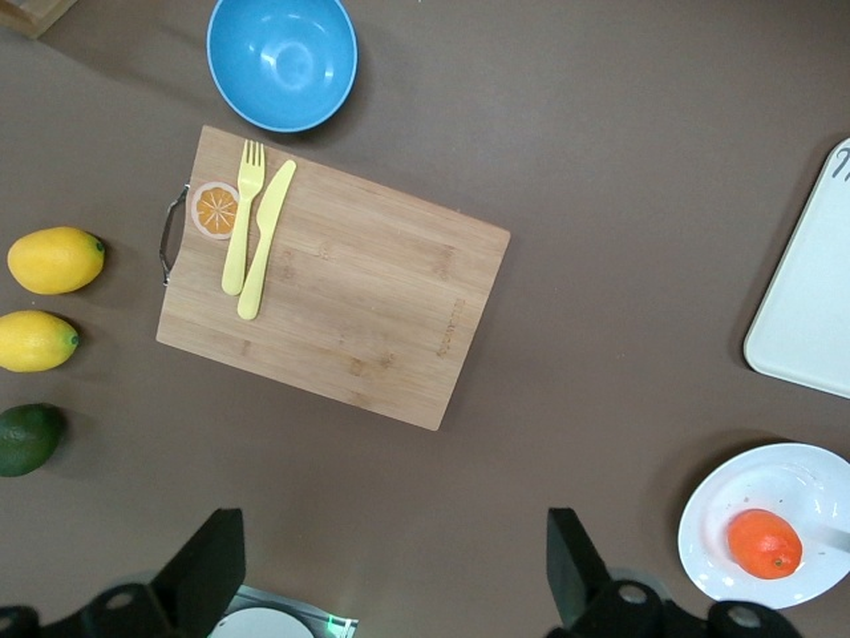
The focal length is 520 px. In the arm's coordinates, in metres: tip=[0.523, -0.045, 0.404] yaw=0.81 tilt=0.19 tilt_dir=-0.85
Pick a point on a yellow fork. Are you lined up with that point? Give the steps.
Yellow fork: pixel (242, 217)
Spot straight below the gripper: (425, 281)
Offset right in the picture ≈ -0.186 m
Offset up in the picture ≈ 0.071 m
Picture right, in the arm's axes = (cos(yaw), sin(yaw)) = (cos(0.81), sin(0.81)) = (0.689, 0.724)
Picture up, in the arm's axes = (-sin(yaw), cos(yaw)) = (-0.724, 0.689)
Move = offset right × picture right + offset up × picture up = -0.186 × (0.689, 0.724) + 0.071 × (-0.724, 0.689) = (-0.180, -0.086) m
New position = tip + move = (0.523, -0.045) + (-0.180, -0.086) = (0.343, -0.131) m
Distance to move = √((-0.180)² + (-0.086)²) = 0.199 m
Lined up (within 0.02 m)? 0.199 ≥ 0.02, so no
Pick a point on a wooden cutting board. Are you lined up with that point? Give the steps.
Wooden cutting board: pixel (360, 294)
Spot straight below the gripper: (425, 281)
Offset right in the picture ≈ -0.070 m
Offset up in the picture ≈ -0.013 m
Picture right, in the arm's axes = (cos(yaw), sin(yaw)) = (cos(0.81), sin(0.81)) = (0.689, 0.724)
Picture up, in the arm's axes = (-sin(yaw), cos(yaw)) = (-0.724, 0.689)
Move = offset right × picture right + offset up × picture up = -0.070 × (0.689, 0.724) + (-0.013) × (-0.724, 0.689) = (-0.039, -0.060) m
New position = tip + move = (0.523, -0.045) + (-0.039, -0.060) = (0.484, -0.105) m
Distance to move = √((-0.039)² + (-0.060)²) = 0.072 m
Lined up (within 0.02 m)? 0.072 ≥ 0.02, so no
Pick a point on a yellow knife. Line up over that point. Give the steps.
Yellow knife: pixel (267, 239)
Spot straight below the gripper: (425, 281)
Offset right in the picture ≈ -0.164 m
Offset up in the picture ≈ 0.047 m
Picture right, in the arm's axes = (cos(yaw), sin(yaw)) = (cos(0.81), sin(0.81)) = (0.689, 0.724)
Picture up, in the arm's axes = (-sin(yaw), cos(yaw)) = (-0.724, 0.689)
Move = offset right × picture right + offset up × picture up = -0.164 × (0.689, 0.724) + 0.047 × (-0.724, 0.689) = (-0.147, -0.086) m
New position = tip + move = (0.523, -0.045) + (-0.147, -0.086) = (0.376, -0.131) m
Distance to move = √((-0.147)² + (-0.086)²) = 0.170 m
Lined up before moving (within 0.02 m)? 0.170 ≥ 0.02, so no
